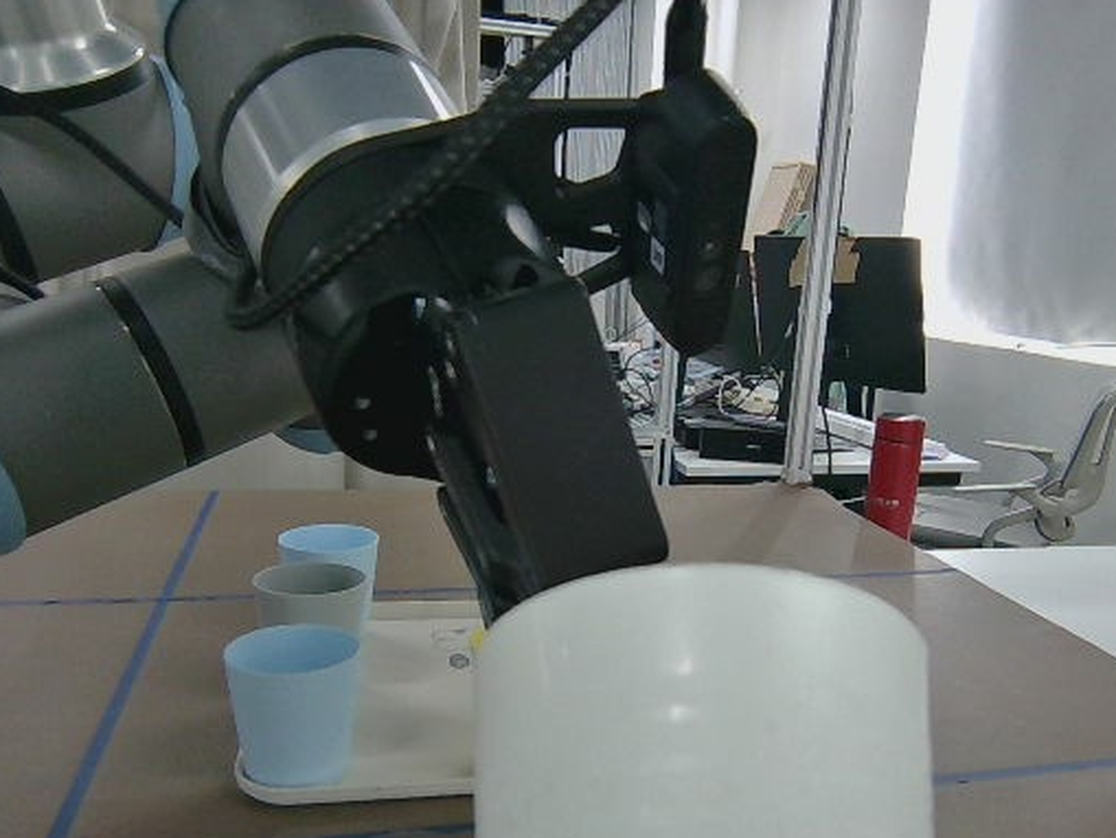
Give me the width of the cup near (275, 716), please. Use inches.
2.6
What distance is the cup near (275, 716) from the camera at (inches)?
22.2
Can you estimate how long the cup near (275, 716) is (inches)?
3.8
